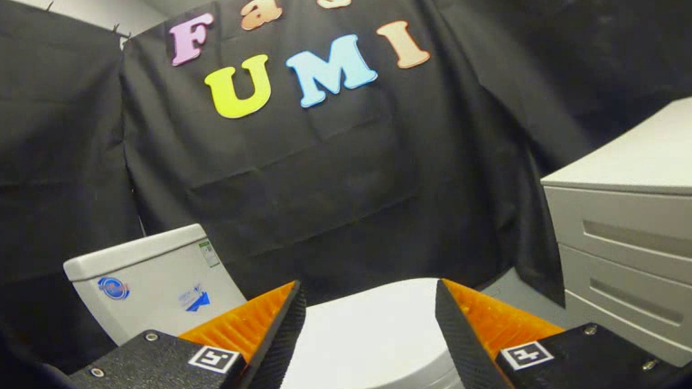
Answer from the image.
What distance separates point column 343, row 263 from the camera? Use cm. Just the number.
117.0
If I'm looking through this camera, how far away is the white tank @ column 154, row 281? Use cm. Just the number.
41.0
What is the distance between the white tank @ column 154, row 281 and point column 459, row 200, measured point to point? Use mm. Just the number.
1111
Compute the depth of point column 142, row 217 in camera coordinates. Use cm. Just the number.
111.6
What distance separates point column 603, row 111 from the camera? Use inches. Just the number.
24.9
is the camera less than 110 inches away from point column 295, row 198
yes
